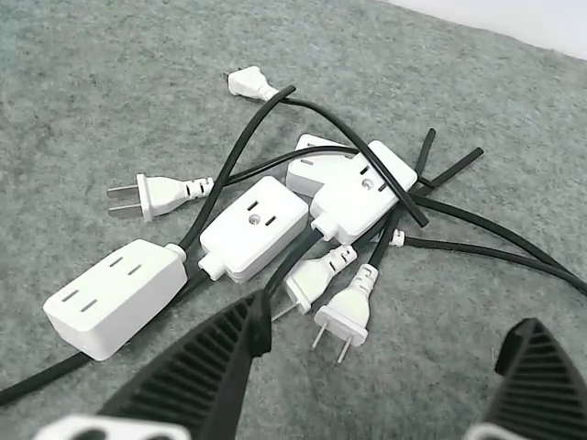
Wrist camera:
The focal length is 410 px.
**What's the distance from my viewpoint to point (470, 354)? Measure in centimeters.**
20.1

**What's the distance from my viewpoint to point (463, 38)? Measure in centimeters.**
37.3

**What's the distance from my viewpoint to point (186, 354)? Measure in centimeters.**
9.4

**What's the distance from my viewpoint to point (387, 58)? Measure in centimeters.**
33.7

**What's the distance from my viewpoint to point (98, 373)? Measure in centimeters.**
17.0

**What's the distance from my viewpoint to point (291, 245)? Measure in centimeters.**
21.9

